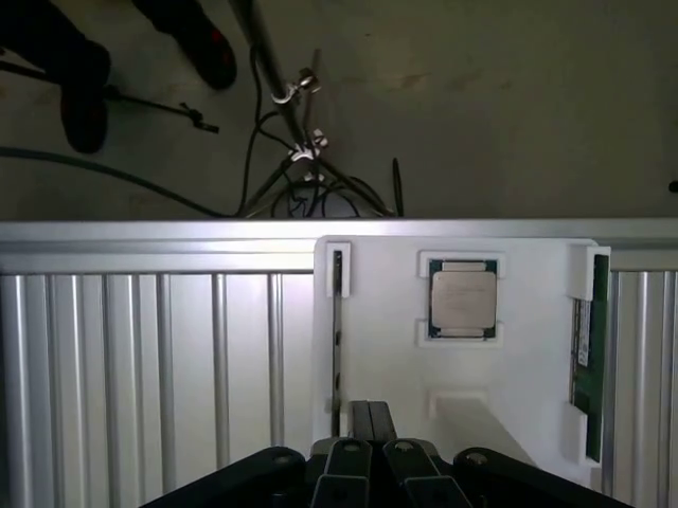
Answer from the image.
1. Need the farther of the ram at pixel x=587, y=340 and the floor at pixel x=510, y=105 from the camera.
That would be the floor.
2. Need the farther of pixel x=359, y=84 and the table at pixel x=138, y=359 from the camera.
That would be pixel x=359, y=84.
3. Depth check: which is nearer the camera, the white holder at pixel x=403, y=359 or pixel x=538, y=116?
That's the white holder at pixel x=403, y=359.
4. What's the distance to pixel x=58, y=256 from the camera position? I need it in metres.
It's about 0.291 metres away.
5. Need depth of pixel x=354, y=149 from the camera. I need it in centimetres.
It's roughly 114.0 centimetres from the lens.
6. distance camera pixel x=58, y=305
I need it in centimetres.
Maybe 29.3 centimetres.
